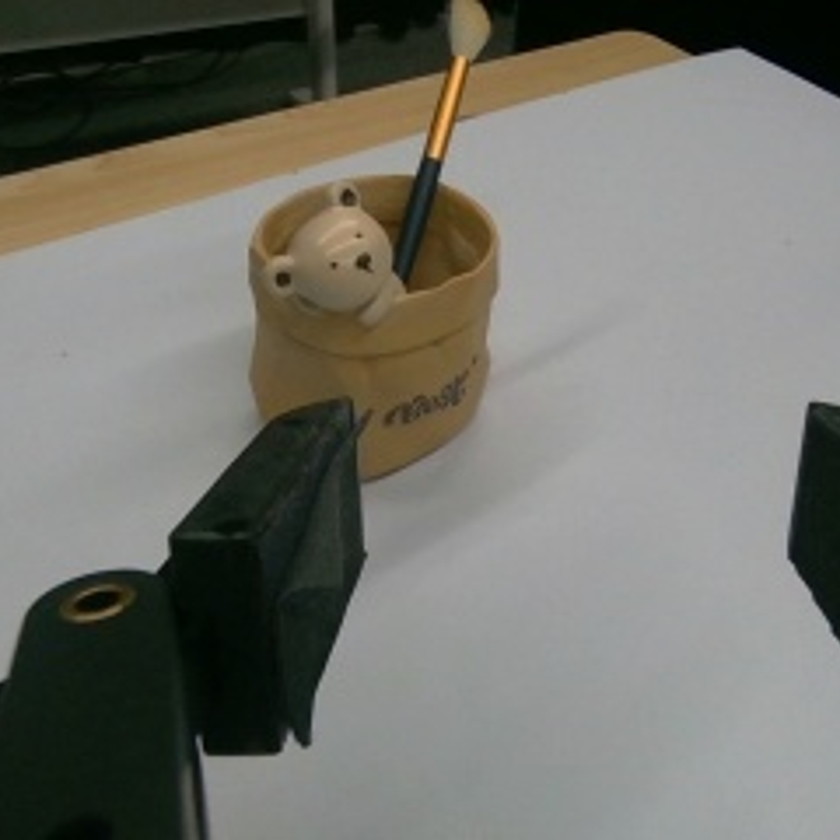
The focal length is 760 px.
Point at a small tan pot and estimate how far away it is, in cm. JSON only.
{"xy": [372, 351], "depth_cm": 22.6}
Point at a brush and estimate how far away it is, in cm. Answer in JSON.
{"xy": [435, 141], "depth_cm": 25.2}
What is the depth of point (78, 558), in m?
0.236
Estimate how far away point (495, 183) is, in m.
0.416
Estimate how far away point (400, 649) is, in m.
0.229
